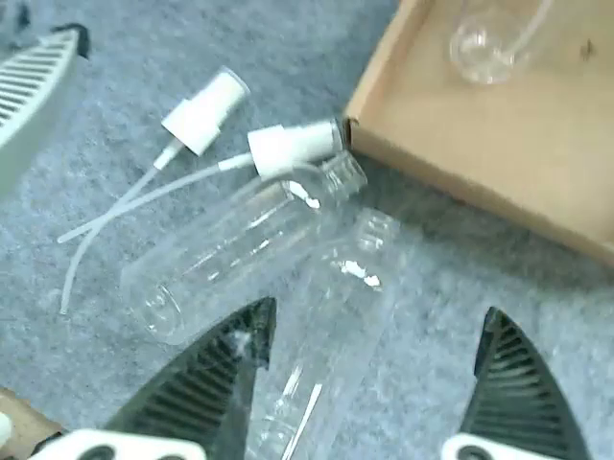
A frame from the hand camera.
The distance from the camera to pixel (547, 97) is 8.0 inches.
The segment joining pixel (381, 378) and pixel (387, 331) has a length of 0.8 inches.
Seen from the camera, pixel (246, 95) lies at a depth of 8.6 inches.
Pixel (559, 186) appears at a camera distance of 7.7 inches.
The camera sees pixel (308, 373) at a depth of 8.0 inches.
